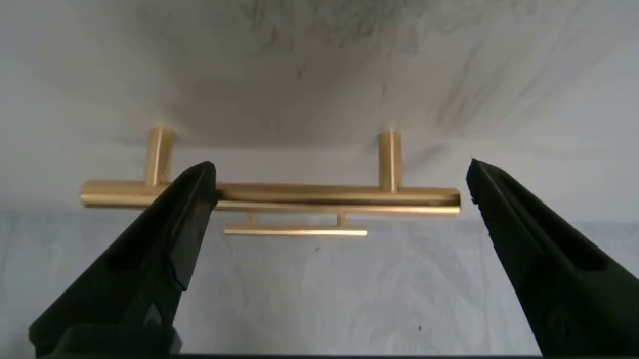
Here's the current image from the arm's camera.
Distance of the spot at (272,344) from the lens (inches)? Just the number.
20.8

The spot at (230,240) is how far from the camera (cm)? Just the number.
55.8

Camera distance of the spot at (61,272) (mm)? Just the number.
549

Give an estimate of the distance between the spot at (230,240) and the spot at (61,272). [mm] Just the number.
284

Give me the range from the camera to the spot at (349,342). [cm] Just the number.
53.0

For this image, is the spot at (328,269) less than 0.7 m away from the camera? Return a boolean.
true

